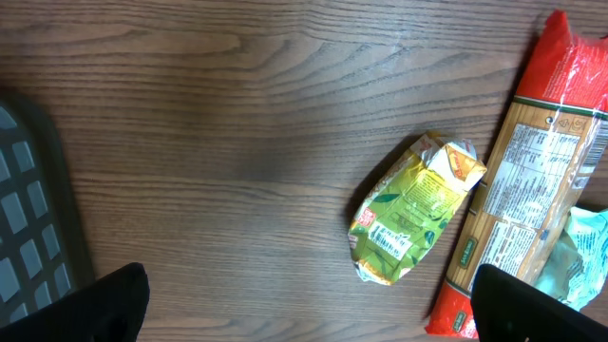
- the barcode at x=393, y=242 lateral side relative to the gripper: Right
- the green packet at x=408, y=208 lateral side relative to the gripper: Right
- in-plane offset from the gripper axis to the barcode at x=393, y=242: Right 7.5 centimetres, down 9.7 centimetres
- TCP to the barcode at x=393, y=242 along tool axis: 13.8 centimetres
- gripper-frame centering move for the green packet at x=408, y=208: Right 8.3 centimetres, down 6.3 centimetres
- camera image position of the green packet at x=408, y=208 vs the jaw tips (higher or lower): Higher
